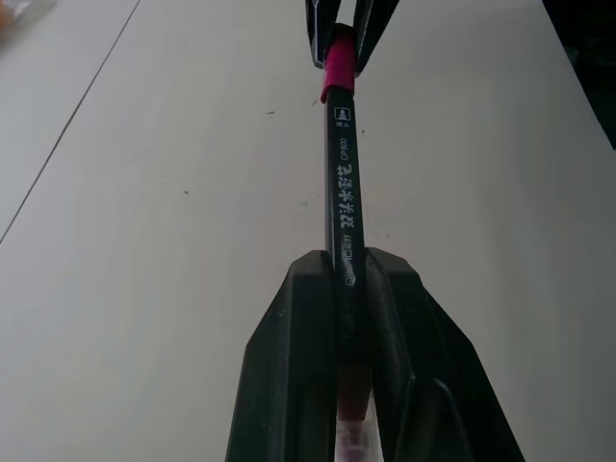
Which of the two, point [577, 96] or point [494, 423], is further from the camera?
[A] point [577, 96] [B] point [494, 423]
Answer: [A] point [577, 96]
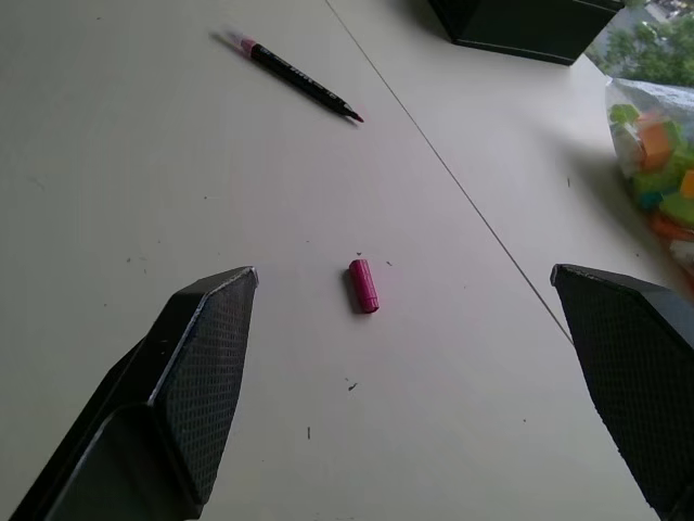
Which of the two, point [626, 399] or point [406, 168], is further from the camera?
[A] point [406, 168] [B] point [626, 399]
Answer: [A] point [406, 168]
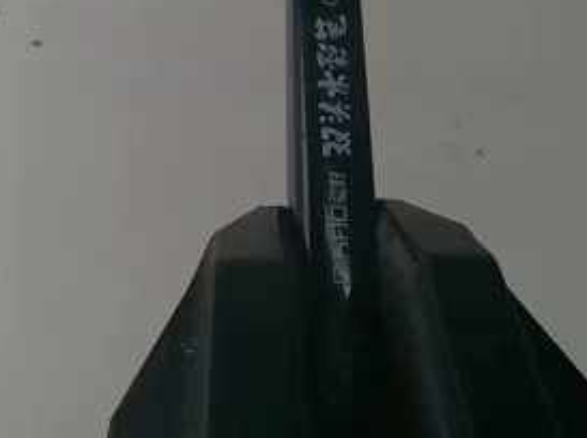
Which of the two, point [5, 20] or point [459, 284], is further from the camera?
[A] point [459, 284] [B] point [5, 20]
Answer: [B] point [5, 20]
